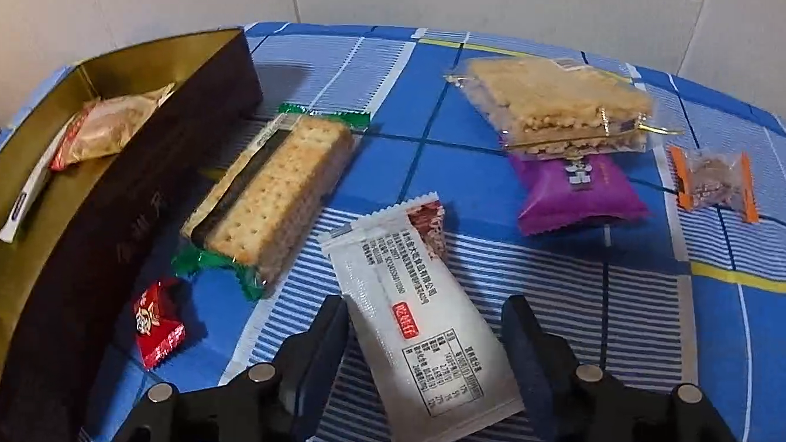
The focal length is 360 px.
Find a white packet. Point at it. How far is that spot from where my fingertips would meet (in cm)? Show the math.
Where the fingertips would meet: pixel (426, 304), depth ≈ 12.9 cm
White packet: pixel (426, 325), depth ≈ 11.1 cm
Forward = object depth - fingertip depth = 11.1 - 12.9 = -1.8 cm
Right of the fingertips ≈ 0.0 cm
Down from the fingertips ≈ 0.2 cm
Distance = √(forward² + right² + down²) = √((-1.8)² + 0.0² + 0.2²) = 1.8 cm
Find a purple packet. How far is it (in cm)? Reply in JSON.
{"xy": [579, 189], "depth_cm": 12.9}
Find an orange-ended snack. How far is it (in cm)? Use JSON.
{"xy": [713, 181], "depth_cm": 14.3}
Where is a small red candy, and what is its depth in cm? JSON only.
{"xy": [160, 325], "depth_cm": 11.0}
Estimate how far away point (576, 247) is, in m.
0.142
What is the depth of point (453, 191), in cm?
16.4
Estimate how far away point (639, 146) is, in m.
0.137
